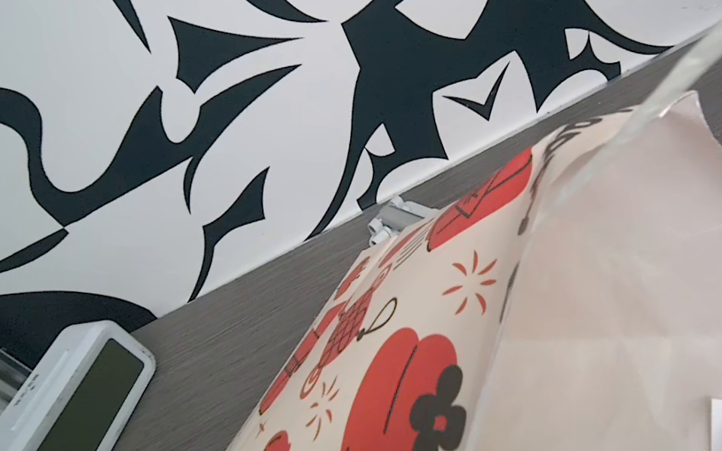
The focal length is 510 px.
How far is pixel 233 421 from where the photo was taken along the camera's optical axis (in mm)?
455

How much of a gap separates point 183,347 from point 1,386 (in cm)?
21.1

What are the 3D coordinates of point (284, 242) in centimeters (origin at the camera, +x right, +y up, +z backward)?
(-8.2, -1.8, -61.6)

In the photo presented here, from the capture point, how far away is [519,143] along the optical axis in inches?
21.80

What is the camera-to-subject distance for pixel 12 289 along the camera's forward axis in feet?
1.914

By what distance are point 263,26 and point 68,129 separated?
0.196 m

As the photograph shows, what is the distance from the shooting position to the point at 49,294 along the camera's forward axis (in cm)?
59.5

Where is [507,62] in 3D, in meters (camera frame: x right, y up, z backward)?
(0.169, 0.173, -0.550)

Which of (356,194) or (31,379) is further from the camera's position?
(356,194)

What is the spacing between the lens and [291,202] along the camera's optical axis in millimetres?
591

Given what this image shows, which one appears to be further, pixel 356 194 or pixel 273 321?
pixel 356 194

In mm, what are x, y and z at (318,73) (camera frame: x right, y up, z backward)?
(-37, 144, -524)

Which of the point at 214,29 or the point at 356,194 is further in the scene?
the point at 356,194

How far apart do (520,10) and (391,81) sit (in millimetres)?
157

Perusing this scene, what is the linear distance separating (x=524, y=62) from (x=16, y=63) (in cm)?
47.9

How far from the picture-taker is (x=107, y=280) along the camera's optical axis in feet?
1.966

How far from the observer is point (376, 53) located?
0.522m

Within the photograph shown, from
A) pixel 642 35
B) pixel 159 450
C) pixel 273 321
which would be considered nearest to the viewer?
pixel 159 450

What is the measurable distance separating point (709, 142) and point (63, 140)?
531mm

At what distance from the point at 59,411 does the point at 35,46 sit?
28.0cm

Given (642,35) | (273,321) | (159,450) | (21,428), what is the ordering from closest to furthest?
(21,428) → (159,450) → (273,321) → (642,35)

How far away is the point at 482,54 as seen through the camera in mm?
542

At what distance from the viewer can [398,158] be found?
587mm
